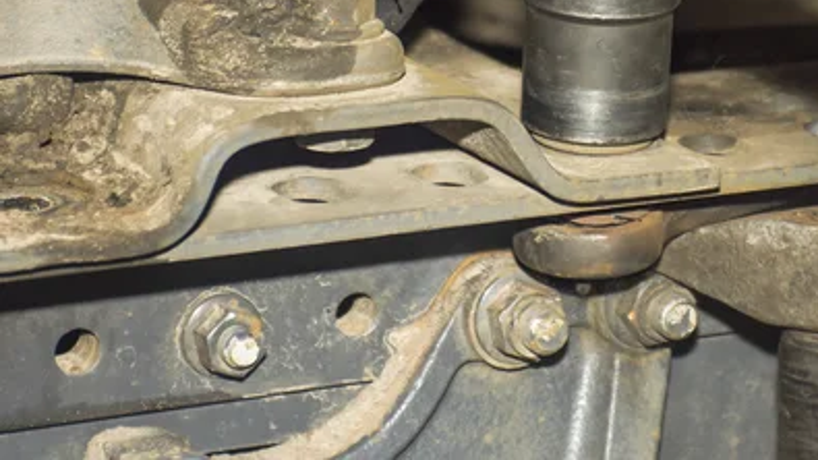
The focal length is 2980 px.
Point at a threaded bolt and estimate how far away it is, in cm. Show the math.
Location: (520, 324)
Edge pixels: (475, 322), (568, 324)
Apparent size = sqrt((568 - 475)**2 + (324 - 322)**2) = 93 px
Physical size ~ 3.6 cm
Depth = focal length * physical size / apparent size = 2980 * 3.6 / 93 = 115.4 cm
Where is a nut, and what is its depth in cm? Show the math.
Location: (647, 313)
Edge pixels: (593, 318), (696, 309)
Apparent size = sqrt((696 - 593)**2 + (318 - 309)**2) = 103 px
Physical size ~ 4.2 cm
Depth = focal length * physical size / apparent size = 2980 * 4.2 / 103 = 121.5 cm
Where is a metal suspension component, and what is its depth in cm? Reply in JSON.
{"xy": [599, 15], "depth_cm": 111.8}
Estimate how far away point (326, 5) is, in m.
1.107
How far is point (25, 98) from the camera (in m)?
1.067
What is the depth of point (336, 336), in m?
1.152
